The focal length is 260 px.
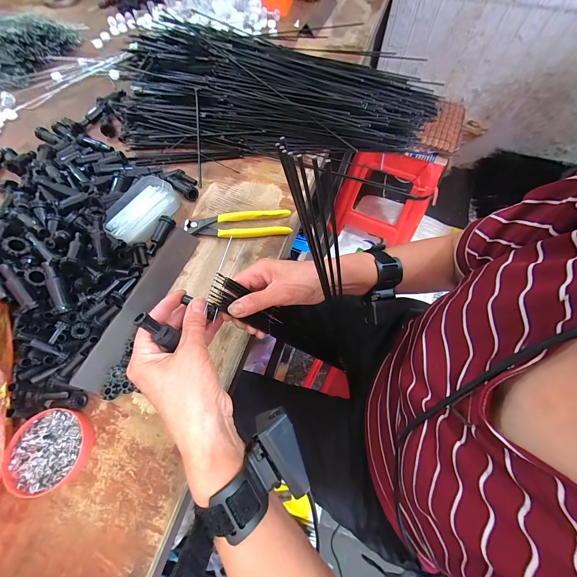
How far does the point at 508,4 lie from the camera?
77.6 cm

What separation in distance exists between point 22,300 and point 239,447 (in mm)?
323

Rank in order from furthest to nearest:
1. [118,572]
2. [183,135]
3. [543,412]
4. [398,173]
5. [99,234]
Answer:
[398,173], [183,135], [99,234], [118,572], [543,412]

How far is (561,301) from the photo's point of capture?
16.8 cm

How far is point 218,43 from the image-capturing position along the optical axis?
21.37 inches

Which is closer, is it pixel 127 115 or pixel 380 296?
pixel 380 296

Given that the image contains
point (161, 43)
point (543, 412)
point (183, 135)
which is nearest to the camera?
point (543, 412)

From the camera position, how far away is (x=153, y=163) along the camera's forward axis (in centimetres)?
49.3

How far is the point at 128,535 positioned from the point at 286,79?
69.1 centimetres

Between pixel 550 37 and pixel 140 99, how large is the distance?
1.25 meters

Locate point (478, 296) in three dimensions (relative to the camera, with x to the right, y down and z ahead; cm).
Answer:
(16.5, 0.7, 22.3)

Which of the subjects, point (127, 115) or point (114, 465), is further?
point (127, 115)

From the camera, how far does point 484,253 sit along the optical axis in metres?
0.28

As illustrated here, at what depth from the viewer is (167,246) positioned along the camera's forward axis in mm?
380

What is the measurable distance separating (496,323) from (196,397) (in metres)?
0.24

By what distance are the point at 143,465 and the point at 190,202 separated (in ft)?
1.26

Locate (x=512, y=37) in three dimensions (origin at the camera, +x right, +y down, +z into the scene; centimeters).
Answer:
(74.6, -83.7, 85.5)

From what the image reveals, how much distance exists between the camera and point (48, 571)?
249mm

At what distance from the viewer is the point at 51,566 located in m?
0.25

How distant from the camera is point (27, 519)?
26.6 cm

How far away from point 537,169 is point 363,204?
76.5cm

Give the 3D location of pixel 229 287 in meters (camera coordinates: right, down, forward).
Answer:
(-0.064, -0.001, 0.280)

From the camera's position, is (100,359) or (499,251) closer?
(499,251)
